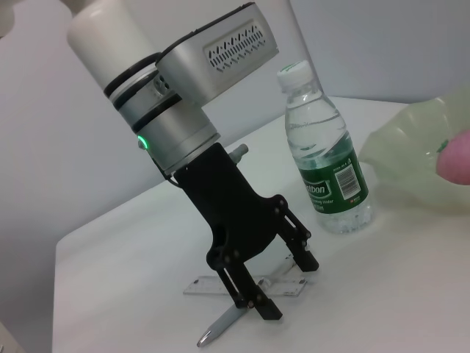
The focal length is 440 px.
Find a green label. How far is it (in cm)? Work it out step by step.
Location: (330, 189)
Opposite edges: (309, 195), (362, 175)
Size in pixels = sqrt((362 - 309)^2 + (195 - 175)^2) = 57 px
Physical size ≈ 5.6 cm
Depth = focal length * physical size / size in pixels = 440 * 5.6 / 57 = 43.2 cm
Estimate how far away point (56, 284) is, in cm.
64.5
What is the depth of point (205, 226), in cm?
61.3
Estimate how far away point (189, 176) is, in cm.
33.9
